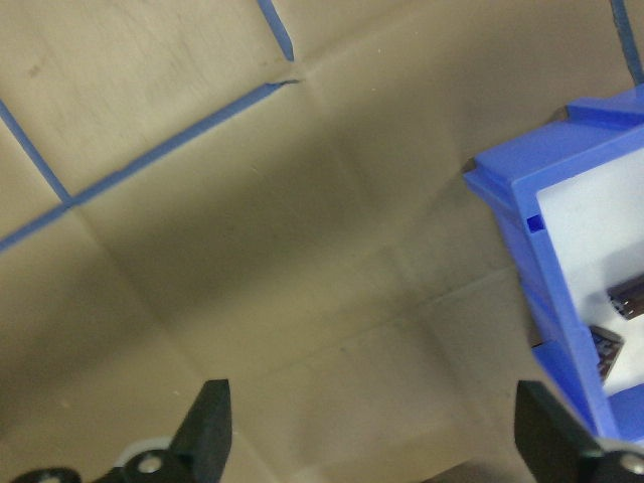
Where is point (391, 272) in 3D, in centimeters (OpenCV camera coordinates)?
(6.2, 2.8, 43.6)

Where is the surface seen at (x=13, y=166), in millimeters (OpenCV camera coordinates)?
(-279, -67, 415)

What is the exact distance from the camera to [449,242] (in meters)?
0.43

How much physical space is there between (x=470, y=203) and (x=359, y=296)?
0.13m

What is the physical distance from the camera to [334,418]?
48.7 cm

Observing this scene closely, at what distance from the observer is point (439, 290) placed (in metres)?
0.44

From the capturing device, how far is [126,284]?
447mm

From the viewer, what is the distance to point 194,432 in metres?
0.11

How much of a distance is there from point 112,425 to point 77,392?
1.98 inches

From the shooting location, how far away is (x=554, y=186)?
0.40m

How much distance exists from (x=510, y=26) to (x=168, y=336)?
41.4 cm

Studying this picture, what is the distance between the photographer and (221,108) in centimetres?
39.5

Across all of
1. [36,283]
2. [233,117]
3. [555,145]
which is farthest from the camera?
[36,283]

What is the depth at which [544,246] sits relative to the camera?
1.018 feet

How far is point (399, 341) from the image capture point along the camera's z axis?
1.503ft

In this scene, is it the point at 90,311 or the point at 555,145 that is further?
the point at 90,311

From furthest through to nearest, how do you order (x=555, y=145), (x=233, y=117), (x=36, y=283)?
(x=36, y=283) > (x=233, y=117) > (x=555, y=145)

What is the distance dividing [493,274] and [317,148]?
0.656 ft

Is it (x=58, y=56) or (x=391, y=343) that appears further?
(x=391, y=343)

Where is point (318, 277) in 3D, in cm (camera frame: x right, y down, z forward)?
(-0.7, 3.3, 44.0)

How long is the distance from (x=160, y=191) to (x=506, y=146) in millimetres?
303

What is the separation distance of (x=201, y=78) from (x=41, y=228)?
0.21 m

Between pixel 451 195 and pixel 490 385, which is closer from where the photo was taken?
pixel 451 195
